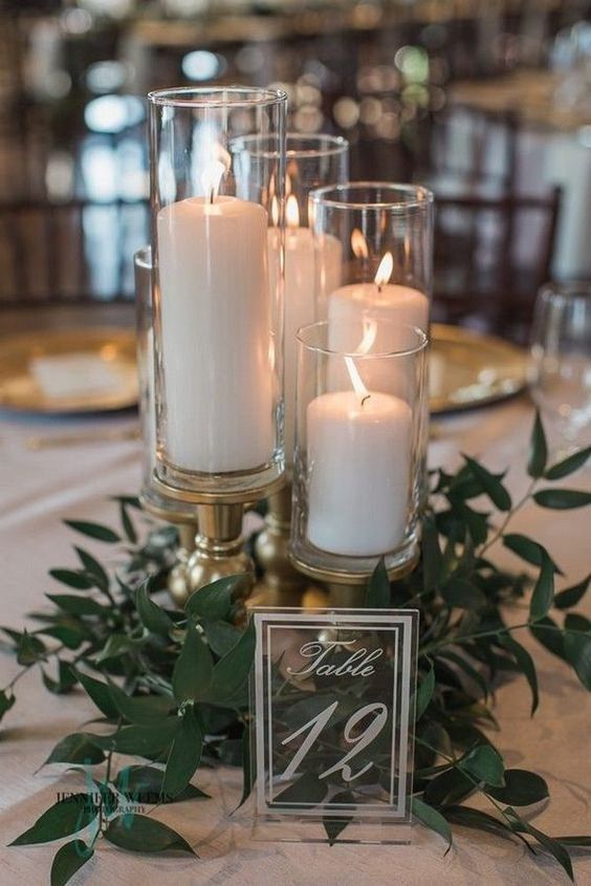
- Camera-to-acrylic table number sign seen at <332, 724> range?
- About 115.6 cm
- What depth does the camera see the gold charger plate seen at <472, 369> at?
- About 207.1 cm
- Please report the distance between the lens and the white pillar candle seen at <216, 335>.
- About 117.7 cm
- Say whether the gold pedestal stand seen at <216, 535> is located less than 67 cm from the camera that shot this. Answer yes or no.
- No
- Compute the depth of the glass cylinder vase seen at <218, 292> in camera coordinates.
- About 116.4 cm
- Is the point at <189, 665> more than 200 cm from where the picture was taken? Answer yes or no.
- No
